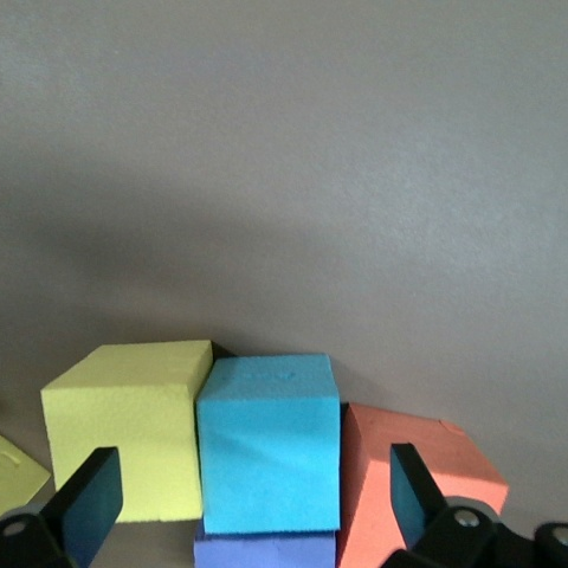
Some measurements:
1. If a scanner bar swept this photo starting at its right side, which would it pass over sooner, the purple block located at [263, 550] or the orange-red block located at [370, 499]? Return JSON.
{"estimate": "the orange-red block"}
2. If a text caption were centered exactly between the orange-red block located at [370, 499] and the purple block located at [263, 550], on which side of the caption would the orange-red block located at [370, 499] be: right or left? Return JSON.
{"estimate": "right"}
